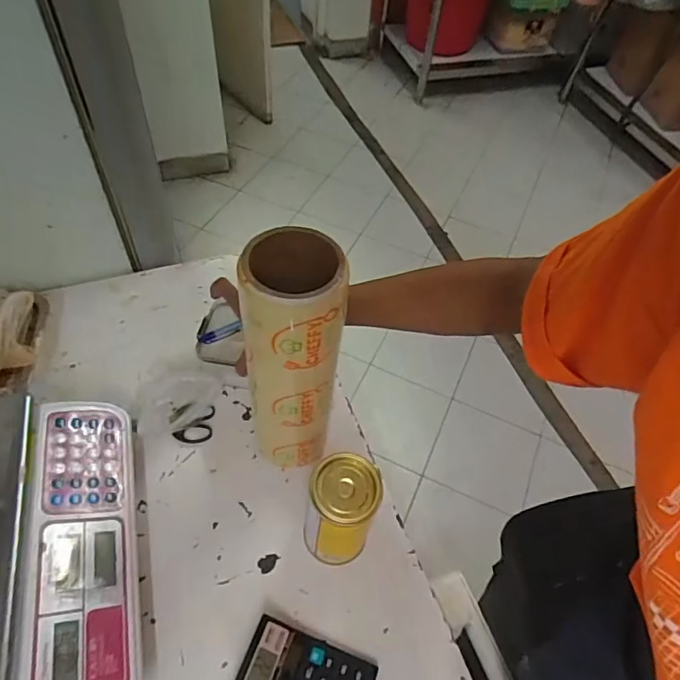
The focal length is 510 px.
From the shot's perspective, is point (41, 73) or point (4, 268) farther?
point (4, 268)

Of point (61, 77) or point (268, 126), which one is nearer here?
point (61, 77)

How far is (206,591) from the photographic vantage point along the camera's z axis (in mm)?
548

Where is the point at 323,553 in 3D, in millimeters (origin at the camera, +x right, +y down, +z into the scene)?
(-18, 243, 578)

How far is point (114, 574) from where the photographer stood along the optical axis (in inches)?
19.84

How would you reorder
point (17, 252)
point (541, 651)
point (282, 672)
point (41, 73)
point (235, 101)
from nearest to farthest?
point (541, 651), point (282, 672), point (41, 73), point (17, 252), point (235, 101)

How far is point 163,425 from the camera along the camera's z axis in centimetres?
64.1

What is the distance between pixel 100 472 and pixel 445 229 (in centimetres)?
210.5

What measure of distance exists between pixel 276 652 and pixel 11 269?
0.696m

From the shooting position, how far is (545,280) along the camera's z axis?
0.380 m

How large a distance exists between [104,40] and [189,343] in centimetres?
39.3

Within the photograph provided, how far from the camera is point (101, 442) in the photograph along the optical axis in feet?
1.912

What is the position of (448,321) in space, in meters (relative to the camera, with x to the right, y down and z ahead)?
(0.109, -0.019, 0.511)

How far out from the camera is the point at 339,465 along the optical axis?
1.646 ft

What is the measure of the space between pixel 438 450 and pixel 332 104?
1666mm

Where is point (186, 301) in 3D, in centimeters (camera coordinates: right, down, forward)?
(-24.0, -6.0, 79.3)

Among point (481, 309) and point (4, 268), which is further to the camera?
point (4, 268)

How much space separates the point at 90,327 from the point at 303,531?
1.403 ft

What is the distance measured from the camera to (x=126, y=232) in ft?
2.509

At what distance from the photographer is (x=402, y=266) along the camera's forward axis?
2.140 metres

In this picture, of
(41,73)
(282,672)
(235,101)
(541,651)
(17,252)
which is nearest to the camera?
(541,651)

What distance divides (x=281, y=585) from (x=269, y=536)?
5.5 centimetres

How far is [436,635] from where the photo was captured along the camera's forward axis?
541 mm
